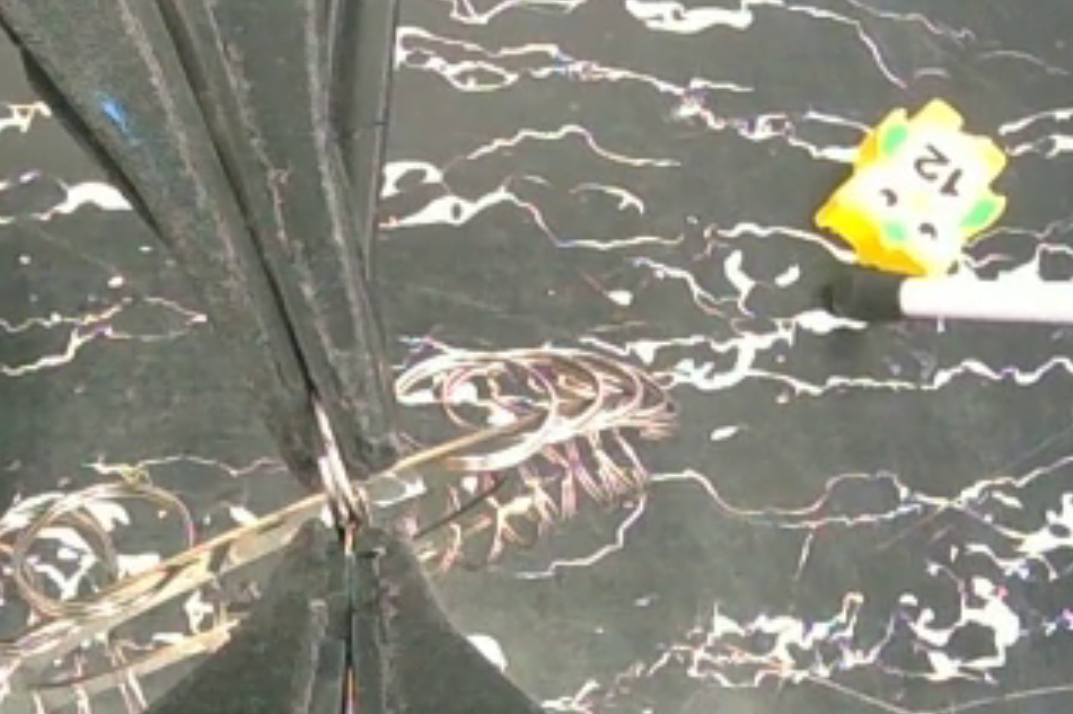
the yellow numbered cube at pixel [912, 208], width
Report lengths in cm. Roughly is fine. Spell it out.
five centimetres
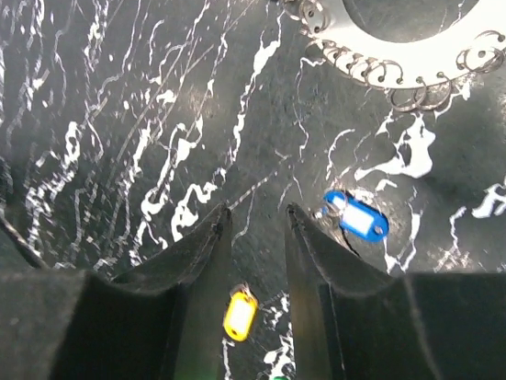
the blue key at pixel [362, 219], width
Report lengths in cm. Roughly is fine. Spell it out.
two centimetres
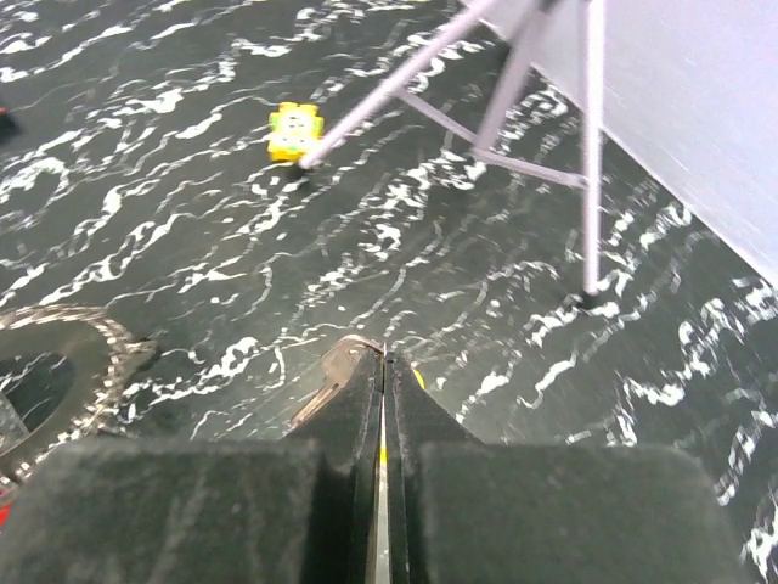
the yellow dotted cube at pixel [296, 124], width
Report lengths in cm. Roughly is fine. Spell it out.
six centimetres
